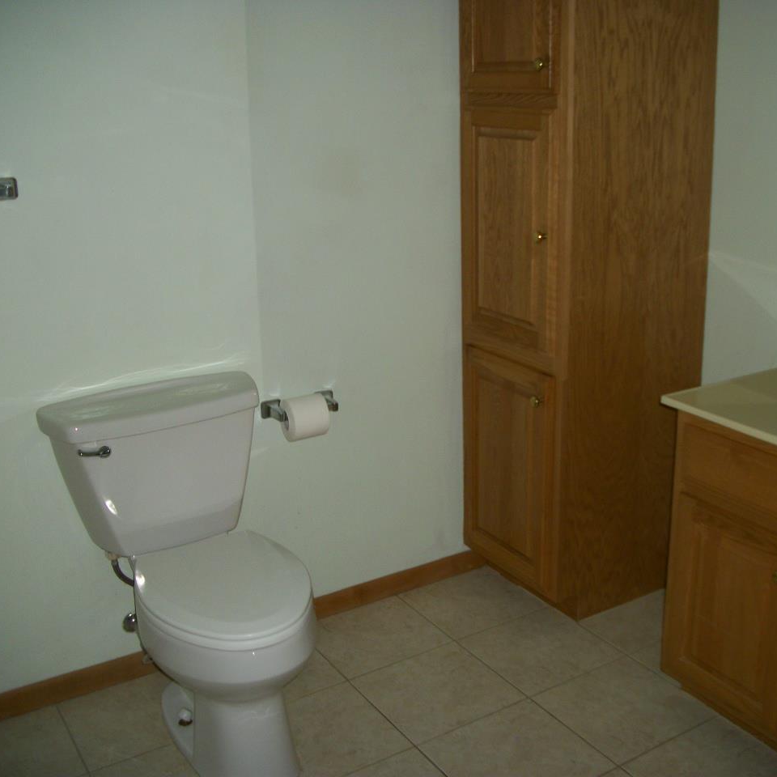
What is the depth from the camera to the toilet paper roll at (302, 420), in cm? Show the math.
Edges: (281, 422), (330, 422)
True span parallel to the image plane: about 13.3 cm
Span in pixels = 330 - 281 = 49 px
Focal length: about 960 px
Depth = focal length * true span / span in pixels = 960 * 13.3 / 49 = 260.6 cm
